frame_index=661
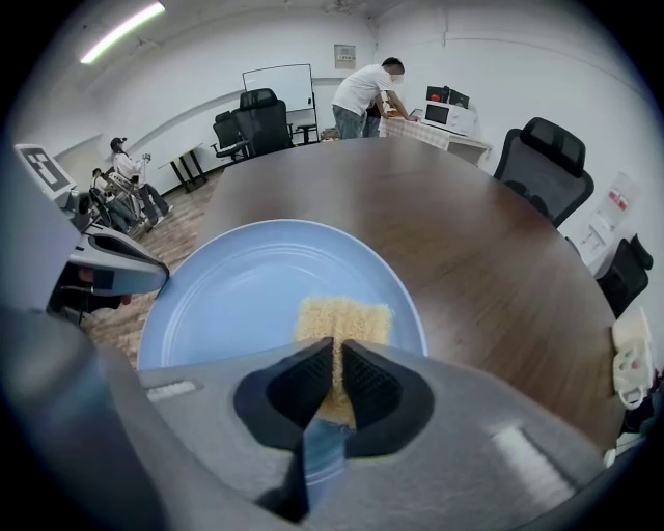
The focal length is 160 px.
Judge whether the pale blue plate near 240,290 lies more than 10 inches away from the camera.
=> no
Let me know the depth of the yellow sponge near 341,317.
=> 4.6 inches
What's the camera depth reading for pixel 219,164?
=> 103.4 inches
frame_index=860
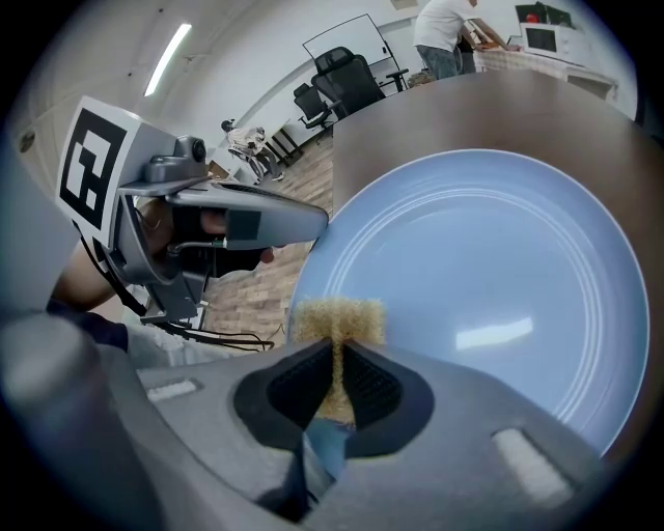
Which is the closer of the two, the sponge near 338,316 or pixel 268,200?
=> pixel 268,200
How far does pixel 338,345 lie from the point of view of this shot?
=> 4.3 inches
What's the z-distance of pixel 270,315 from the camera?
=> 57.2 inches
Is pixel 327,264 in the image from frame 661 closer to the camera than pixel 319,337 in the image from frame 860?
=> no
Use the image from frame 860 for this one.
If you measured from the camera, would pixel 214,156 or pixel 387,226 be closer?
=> pixel 387,226
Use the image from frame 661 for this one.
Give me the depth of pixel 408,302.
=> 3.9 inches
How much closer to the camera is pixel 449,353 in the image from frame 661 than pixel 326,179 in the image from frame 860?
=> 73.7 inches
